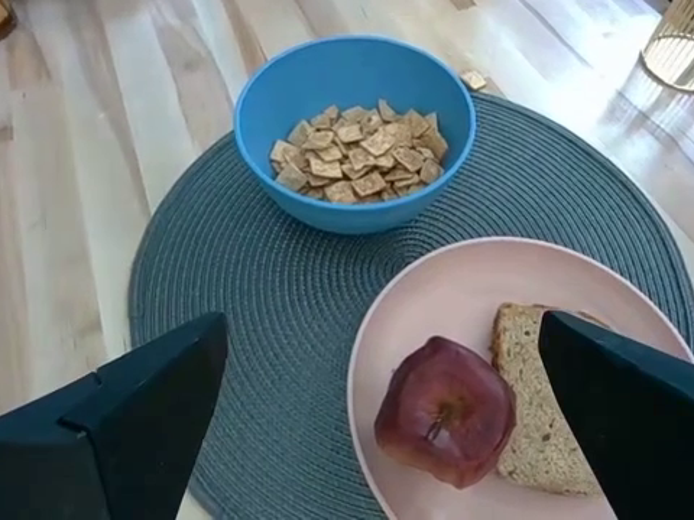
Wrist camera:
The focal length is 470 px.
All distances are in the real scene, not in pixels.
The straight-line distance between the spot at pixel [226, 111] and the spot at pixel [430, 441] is 31.3 cm.
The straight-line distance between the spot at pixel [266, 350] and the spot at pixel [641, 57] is 42.5 cm.
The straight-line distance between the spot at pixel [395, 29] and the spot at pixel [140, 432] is 45.8 cm.
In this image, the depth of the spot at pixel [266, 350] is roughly 29.2 cm.
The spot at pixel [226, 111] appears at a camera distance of 39.5 cm.
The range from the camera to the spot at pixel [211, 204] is 34.7 cm.
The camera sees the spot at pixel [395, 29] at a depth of 44.8 cm.
